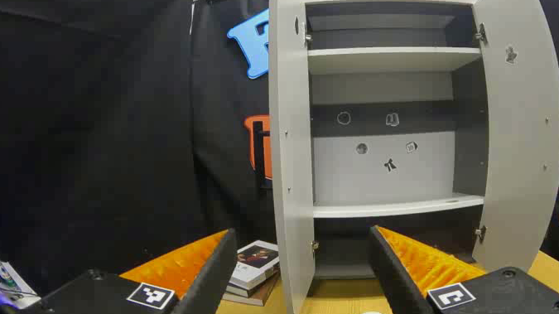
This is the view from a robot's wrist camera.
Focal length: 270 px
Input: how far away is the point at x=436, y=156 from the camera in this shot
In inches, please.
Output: 29.4 inches from the camera.
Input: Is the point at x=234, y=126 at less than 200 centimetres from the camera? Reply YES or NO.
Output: YES
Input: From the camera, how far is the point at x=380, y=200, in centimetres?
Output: Its depth is about 81.2 centimetres.
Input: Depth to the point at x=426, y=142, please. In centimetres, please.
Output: Close to 74.7 centimetres.
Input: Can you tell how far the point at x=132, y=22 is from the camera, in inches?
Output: It's roughly 29.2 inches from the lens.
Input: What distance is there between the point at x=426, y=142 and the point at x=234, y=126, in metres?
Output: 0.733 metres
